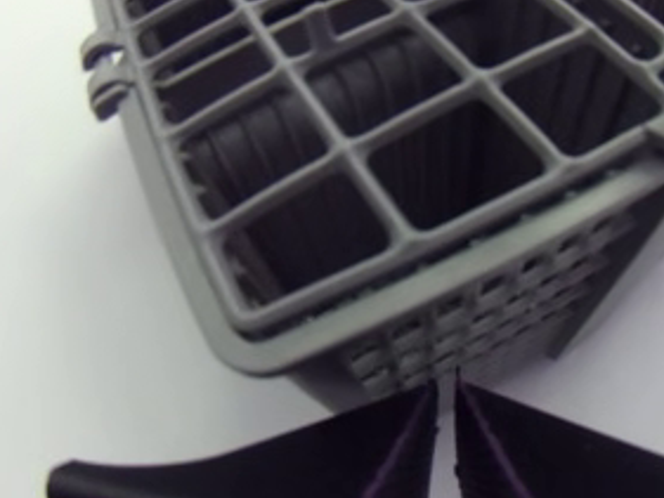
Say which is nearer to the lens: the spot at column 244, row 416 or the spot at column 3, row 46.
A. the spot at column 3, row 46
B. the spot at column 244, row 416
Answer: B
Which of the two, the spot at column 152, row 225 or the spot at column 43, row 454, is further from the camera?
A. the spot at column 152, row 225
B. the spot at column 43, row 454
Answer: A
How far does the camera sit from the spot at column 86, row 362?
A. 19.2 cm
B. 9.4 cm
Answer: A
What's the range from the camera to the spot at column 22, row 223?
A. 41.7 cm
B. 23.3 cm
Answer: B
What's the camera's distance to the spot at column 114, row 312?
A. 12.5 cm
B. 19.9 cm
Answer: B
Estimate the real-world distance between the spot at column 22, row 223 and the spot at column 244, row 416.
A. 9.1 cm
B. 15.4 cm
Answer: B
